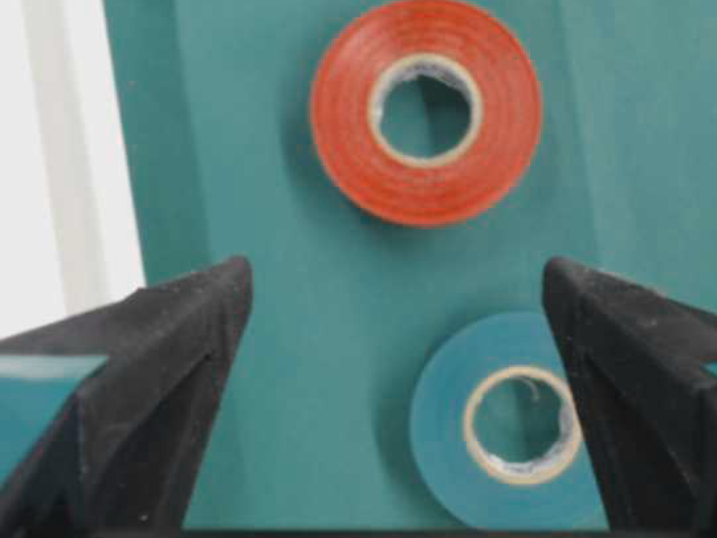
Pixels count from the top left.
Given the point at column 225, row 284 and the point at column 671, row 15, the farther one from the lens is the point at column 671, row 15.
Given the point at column 375, row 143 and the point at column 620, row 472, the farther one from the lens is the point at column 375, row 143.
The z-distance from the camera to the point at column 675, row 280 is 0.280 meters.
The camera depth at the point at column 607, row 162 is 0.282 meters.
The point at column 418, row 411 lies at roughly 0.269 meters from the camera.
